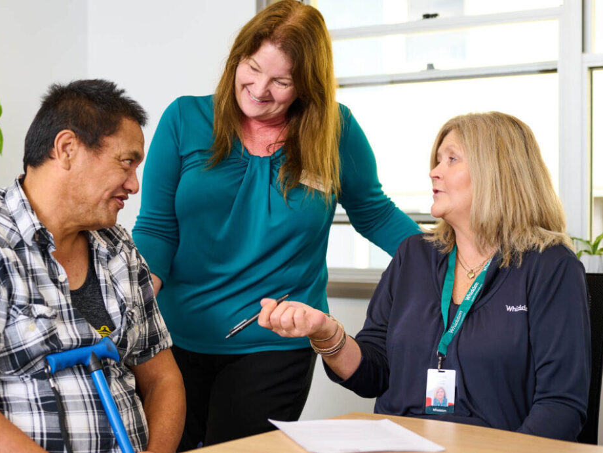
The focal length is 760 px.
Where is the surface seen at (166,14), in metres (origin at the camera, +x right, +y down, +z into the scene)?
(-0.64, -1.00, 3.53)

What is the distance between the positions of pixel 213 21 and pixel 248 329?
6.55ft

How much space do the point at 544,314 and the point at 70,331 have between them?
3.16ft

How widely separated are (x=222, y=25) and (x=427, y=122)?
102 cm

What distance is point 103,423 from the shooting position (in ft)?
4.67

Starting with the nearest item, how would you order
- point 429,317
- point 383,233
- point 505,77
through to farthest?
1. point 429,317
2. point 383,233
3. point 505,77

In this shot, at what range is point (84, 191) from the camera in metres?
1.46

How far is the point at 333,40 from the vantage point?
3476mm

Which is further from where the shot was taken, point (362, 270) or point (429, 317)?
point (362, 270)

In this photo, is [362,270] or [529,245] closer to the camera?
[529,245]

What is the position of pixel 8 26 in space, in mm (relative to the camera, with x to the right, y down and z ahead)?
(-1244, -849, 3171)

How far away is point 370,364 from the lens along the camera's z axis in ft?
5.58

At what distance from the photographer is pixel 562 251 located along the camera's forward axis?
1694 mm

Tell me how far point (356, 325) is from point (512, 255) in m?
1.61

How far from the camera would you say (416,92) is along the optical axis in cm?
331

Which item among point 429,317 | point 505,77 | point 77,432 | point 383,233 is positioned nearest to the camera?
point 77,432

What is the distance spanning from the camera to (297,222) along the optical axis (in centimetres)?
188

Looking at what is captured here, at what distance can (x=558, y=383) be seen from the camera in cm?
156

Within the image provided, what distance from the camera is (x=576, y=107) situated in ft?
9.89

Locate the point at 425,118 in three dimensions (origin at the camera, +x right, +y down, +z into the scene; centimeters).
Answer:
(53, -47, 331)

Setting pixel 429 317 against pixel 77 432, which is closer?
pixel 77 432

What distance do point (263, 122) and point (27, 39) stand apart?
1.81m

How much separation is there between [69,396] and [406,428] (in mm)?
614
